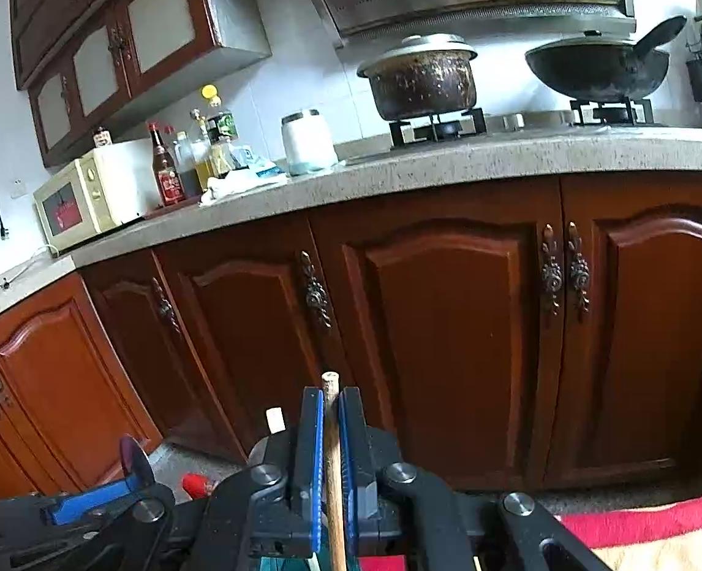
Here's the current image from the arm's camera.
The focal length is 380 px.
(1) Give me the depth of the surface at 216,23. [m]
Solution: 0.794 m.
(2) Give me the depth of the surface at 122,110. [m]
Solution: 1.021 m.
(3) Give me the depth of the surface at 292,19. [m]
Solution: 0.987 m.
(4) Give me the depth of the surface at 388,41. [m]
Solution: 0.938 m.
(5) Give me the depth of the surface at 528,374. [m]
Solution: 0.611 m.
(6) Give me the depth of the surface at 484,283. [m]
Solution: 0.573 m.
